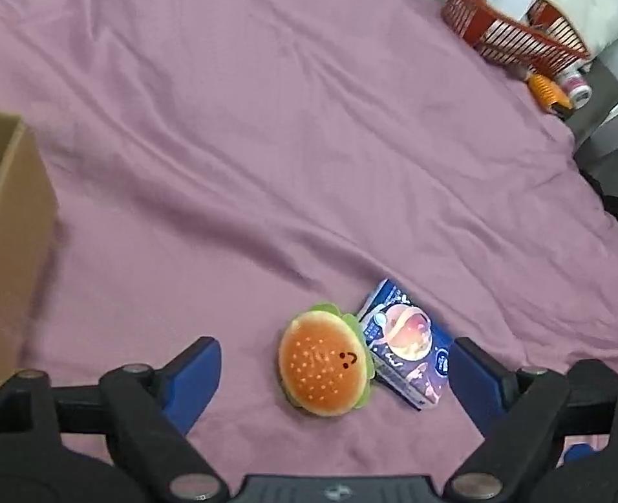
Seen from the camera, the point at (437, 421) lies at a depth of 29.2 cm.
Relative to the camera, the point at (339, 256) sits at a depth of 31.2 cm.
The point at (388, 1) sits 48.6 cm from the camera.
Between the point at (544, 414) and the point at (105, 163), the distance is 29.0 cm.
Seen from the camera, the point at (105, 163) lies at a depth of 29.1 cm.
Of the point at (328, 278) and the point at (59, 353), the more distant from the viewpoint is the point at (328, 278).
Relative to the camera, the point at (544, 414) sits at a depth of 7.6 cm.
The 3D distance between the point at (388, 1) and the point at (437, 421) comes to 43.8 cm.
